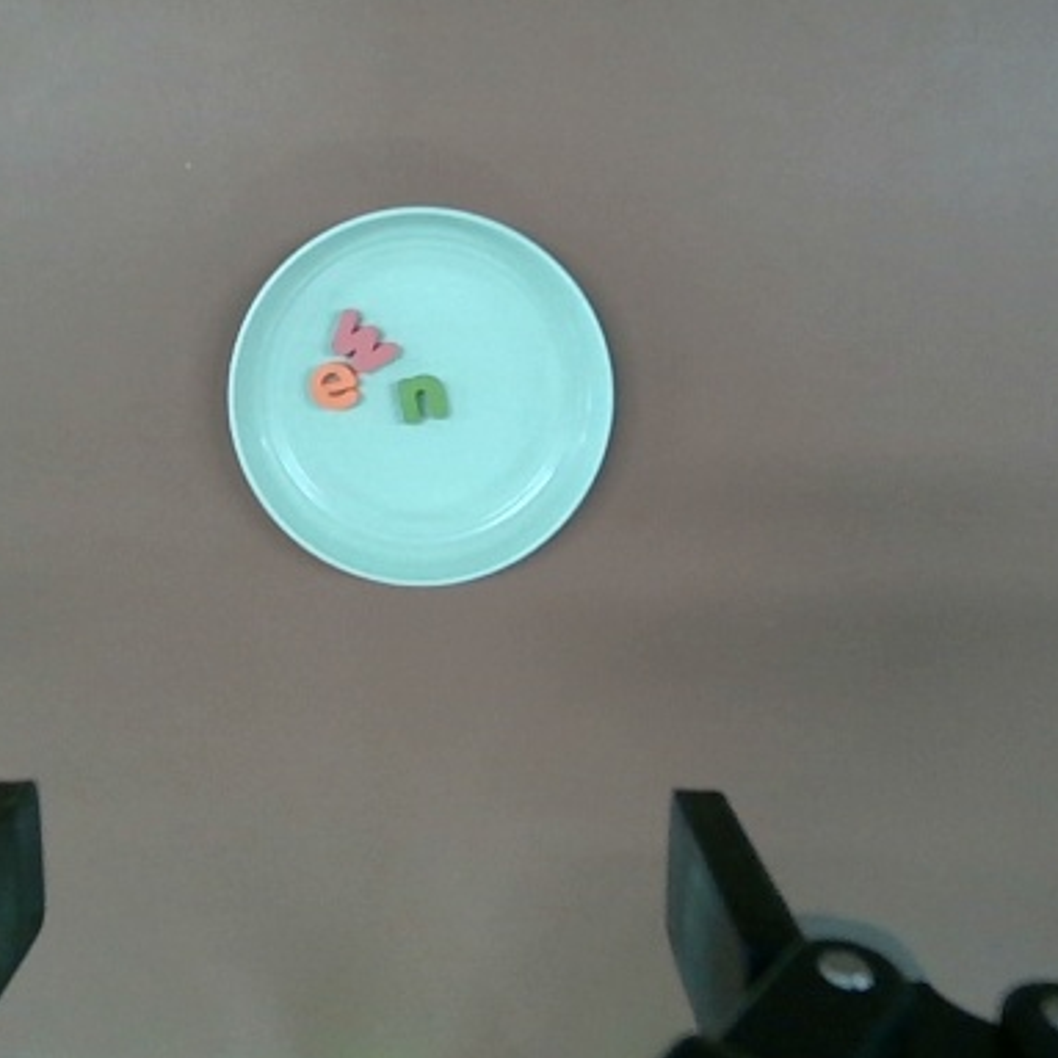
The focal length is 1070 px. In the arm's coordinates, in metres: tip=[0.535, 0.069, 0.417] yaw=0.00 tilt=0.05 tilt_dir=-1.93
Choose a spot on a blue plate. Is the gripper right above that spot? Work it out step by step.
Blue plate: at (407, 495)
Spot straight below the gripper: (421, 410)
Error right in the image ≈ -0.008 m
Error up in the image ≈ -0.048 m
Image right, in the arm's axes = (cos(yaw), sin(yaw)) = (cos(0.00), sin(0.00)) = (1.000, 0.000)
Image up, in the arm's axes = (-sin(yaw), cos(yaw)) = (0.000, 1.000)
Move = error right × image right + error up × image up = -0.008 × (1.000, 0.000) + (-0.048) × (0.000, 1.000) = (-0.008, -0.048) m
Target = tip + move = (0.535, 0.069) + (-0.008, -0.048) = (0.527, 0.021) m
Length of the move = √((-0.008)² + (-0.048)²) = 0.049 m
Lined up (within 0.02 m)? 0.049 ≥ 0.02, so no
